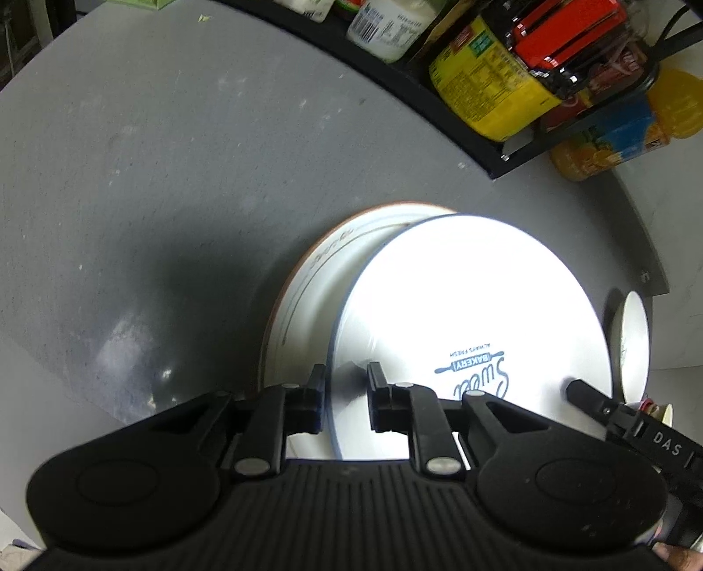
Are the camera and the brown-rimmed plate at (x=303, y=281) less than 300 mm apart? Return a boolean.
True
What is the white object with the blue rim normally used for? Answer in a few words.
Serving or holding food
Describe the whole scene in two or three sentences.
A black gripper is at a white, blue-rimmed plate with blue lettering, which overlaps another plate with a brown rim on a grey surface. Along the top and upper right, a black rack holds containers and packages, with a bottle with an orange cap nearby. A small white dish is at the right side.
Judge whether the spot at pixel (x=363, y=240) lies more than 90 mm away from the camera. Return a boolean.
True
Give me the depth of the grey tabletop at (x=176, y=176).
162 mm
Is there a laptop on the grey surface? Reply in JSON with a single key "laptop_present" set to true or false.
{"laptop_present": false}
